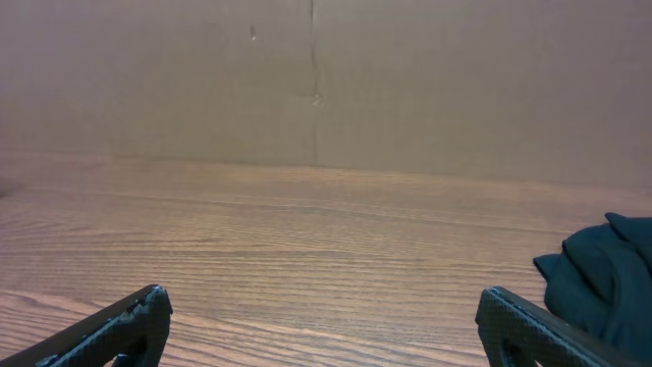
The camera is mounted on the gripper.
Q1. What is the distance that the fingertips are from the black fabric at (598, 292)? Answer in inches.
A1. 13.8 inches

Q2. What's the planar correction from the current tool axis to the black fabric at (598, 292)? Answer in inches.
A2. 10.4 inches right, 6.1 inches down

